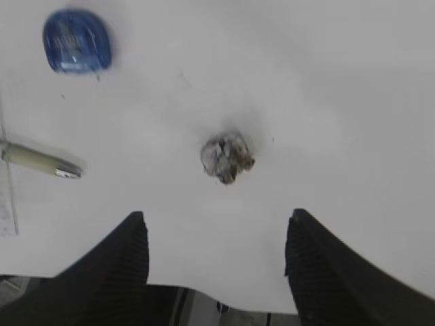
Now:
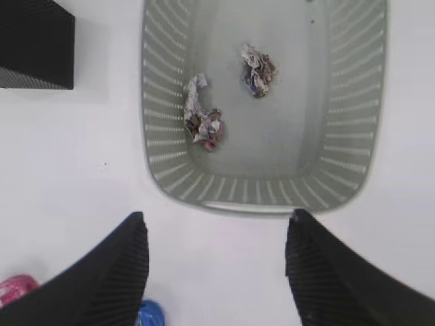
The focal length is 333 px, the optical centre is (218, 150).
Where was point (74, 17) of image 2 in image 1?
out of view
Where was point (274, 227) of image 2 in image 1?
out of view
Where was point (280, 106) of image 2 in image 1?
out of view
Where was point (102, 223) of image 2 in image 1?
out of view
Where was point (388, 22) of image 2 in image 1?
out of view
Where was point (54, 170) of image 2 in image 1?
out of view
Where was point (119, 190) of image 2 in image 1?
out of view
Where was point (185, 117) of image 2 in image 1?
out of view
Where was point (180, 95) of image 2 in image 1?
out of view
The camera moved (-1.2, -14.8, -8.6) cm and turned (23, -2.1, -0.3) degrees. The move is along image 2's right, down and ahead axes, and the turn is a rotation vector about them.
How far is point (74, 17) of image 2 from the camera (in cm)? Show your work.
Same point in image 1: out of view, so can't triangulate
Depth by eye ~ 32.0 cm
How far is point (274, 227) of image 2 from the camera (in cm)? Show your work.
Same point in image 1: out of view, so can't triangulate
Depth by eye ~ 30.9 cm
